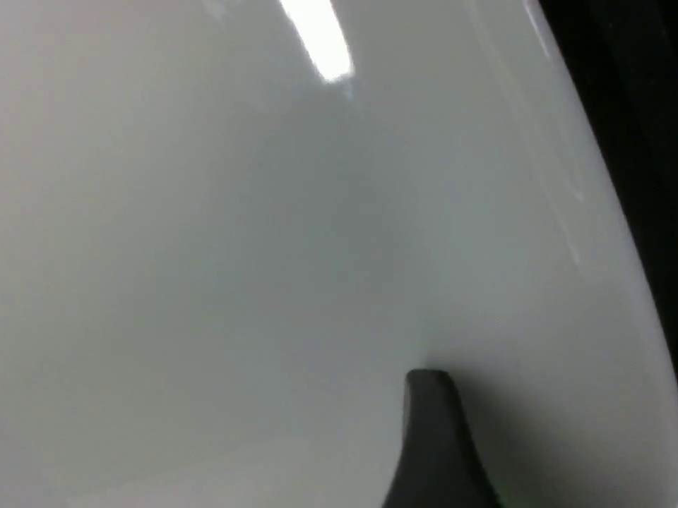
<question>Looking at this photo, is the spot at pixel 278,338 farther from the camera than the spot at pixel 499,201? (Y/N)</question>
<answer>Y</answer>
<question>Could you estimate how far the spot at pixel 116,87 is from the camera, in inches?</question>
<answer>4.9</answer>
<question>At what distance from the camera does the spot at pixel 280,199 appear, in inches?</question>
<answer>5.0</answer>
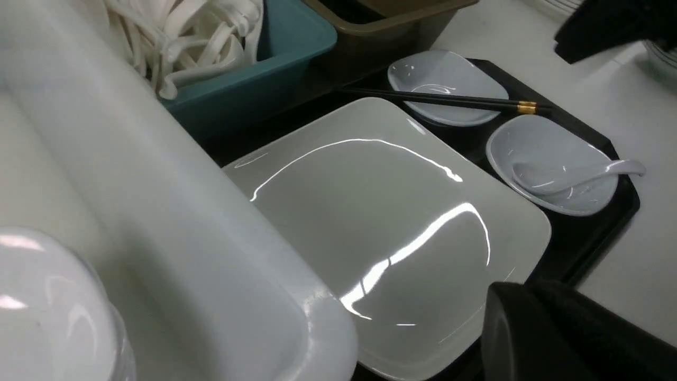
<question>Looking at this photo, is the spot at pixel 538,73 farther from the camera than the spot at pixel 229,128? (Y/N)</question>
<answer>Y</answer>
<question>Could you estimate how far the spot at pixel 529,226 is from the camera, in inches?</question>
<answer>17.2</answer>
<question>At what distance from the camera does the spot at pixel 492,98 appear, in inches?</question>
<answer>20.9</answer>
